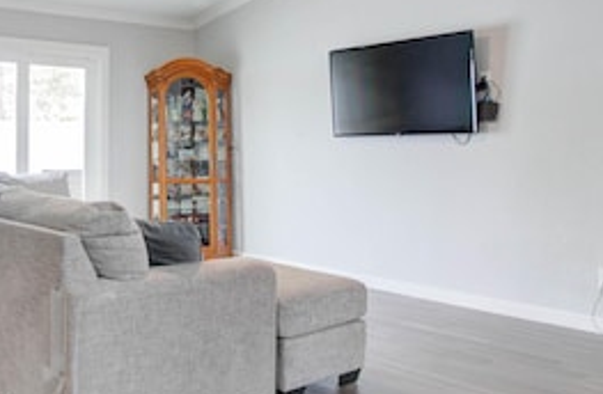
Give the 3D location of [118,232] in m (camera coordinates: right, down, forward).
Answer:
(-0.68, 0.13, 2.36)

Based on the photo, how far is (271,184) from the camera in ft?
21.2

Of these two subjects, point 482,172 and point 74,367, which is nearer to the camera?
point 74,367

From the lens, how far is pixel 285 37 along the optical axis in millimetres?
6217

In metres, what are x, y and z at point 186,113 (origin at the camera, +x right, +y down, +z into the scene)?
(-1.19, -0.85, 6.67)

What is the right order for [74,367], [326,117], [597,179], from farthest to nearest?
[326,117], [597,179], [74,367]

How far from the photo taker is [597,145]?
454 centimetres

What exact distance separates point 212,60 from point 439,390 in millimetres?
4564

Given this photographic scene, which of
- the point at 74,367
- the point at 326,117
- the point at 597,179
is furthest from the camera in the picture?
the point at 326,117

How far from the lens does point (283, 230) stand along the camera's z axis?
20.9 ft

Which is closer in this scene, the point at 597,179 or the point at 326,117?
the point at 597,179

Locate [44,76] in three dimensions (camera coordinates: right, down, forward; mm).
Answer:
(-2421, -1138, 5939)

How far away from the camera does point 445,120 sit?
5025 mm

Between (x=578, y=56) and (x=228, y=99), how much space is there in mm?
3263

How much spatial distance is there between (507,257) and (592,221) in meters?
0.59

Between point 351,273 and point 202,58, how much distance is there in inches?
112

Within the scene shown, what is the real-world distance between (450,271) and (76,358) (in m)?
3.54

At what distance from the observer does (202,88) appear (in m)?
6.60

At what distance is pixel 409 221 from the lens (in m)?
5.43

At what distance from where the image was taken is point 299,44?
6.10 meters

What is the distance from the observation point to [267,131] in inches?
255

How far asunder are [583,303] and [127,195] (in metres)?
3.99
